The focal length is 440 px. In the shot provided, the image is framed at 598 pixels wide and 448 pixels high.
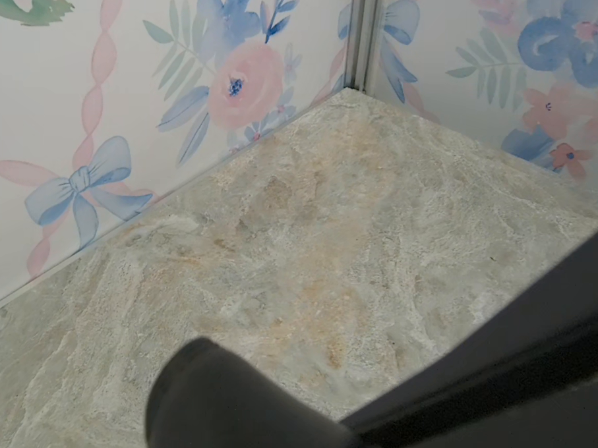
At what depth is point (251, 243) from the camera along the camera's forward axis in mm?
530

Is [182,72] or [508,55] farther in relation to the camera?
[508,55]

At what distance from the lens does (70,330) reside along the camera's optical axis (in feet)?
1.427

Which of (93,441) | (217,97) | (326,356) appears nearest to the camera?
(93,441)

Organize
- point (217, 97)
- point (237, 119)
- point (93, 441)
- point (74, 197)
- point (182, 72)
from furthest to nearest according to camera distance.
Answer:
point (237, 119), point (217, 97), point (182, 72), point (74, 197), point (93, 441)

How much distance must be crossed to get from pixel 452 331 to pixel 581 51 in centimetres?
36.9

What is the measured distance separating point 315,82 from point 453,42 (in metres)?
0.194

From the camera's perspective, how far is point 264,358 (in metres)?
0.434

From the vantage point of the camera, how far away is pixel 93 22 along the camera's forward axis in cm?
41.2

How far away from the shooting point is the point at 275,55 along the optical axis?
64.5 centimetres

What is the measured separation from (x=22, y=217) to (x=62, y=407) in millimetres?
203

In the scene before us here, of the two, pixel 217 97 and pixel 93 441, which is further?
pixel 217 97

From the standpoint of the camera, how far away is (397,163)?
63.4 cm

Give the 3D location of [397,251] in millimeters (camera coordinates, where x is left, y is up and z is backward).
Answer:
(-100, -27, -533)

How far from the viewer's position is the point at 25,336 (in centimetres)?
42.5

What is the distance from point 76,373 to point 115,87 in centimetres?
29.4

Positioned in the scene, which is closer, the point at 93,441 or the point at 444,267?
the point at 93,441

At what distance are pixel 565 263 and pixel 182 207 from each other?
1.700ft

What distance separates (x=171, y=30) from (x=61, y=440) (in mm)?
420

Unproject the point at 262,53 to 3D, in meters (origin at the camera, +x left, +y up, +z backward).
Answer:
(0.055, 0.226, -0.623)

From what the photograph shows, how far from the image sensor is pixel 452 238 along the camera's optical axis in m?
0.550

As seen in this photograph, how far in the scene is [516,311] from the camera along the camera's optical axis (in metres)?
0.085

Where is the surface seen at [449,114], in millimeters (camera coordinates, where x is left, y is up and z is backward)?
(-220, 161, -765)
